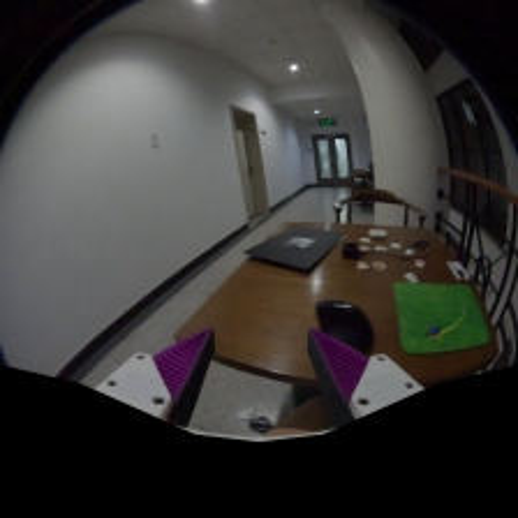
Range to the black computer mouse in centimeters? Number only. 27
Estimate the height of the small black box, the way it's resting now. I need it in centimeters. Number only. 3
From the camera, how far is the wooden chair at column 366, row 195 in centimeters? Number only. 125
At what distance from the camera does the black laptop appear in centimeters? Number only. 61
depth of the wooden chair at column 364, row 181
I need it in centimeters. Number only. 391
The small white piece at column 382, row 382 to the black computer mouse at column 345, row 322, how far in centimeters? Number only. 22
